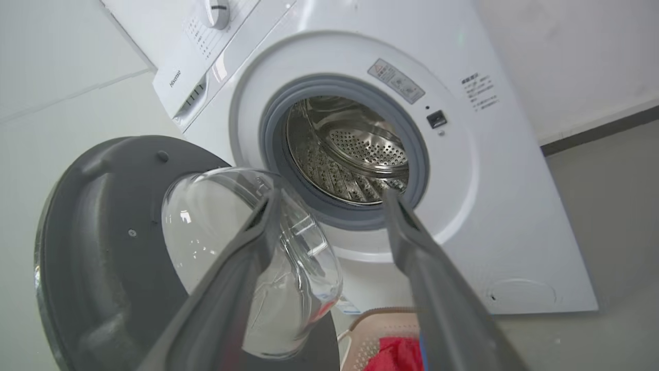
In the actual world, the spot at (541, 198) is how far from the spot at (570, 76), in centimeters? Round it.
62 cm.
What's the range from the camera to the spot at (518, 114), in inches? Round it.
12 in.
